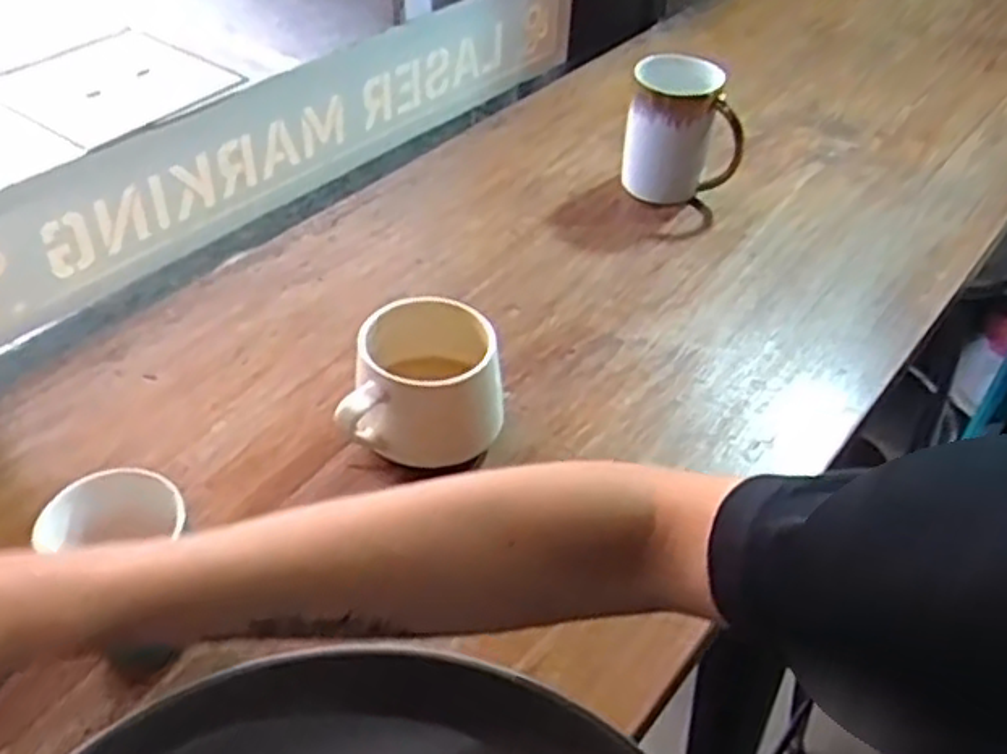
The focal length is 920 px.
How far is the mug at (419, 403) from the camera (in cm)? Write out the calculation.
Endpoints: (420, 295), (420, 469)
Actual span ≈ 10.3 cm
Span in the image = 469 - 295 = 174 px
Depth = focal length * actual span / span in the image = 920 * 10.3 / 174 = 54.5 cm
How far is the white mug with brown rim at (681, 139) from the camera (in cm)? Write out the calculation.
Endpoints: (676, 53), (676, 205)
Actual span ≈ 12.8 cm
Span in the image = 205 - 53 = 152 px
Depth = focal length * actual span / span in the image = 920 * 12.8 / 152 = 77.5 cm
